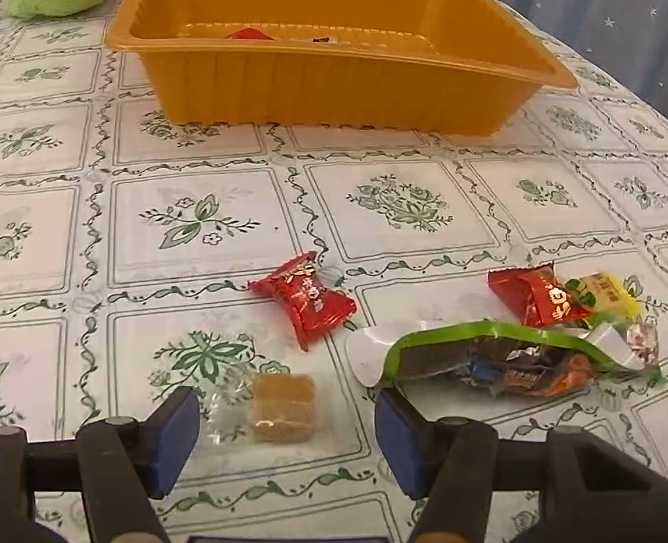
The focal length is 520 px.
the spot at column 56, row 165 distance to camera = 24.2 cm
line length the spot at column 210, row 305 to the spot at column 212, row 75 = 12.5 cm
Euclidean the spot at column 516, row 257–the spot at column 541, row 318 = 5.2 cm
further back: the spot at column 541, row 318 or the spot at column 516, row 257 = the spot at column 516, row 257
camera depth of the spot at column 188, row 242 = 21.8 cm
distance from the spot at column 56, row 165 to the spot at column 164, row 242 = 8.9 cm
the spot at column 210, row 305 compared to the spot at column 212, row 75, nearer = the spot at column 210, row 305
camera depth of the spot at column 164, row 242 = 21.6 cm
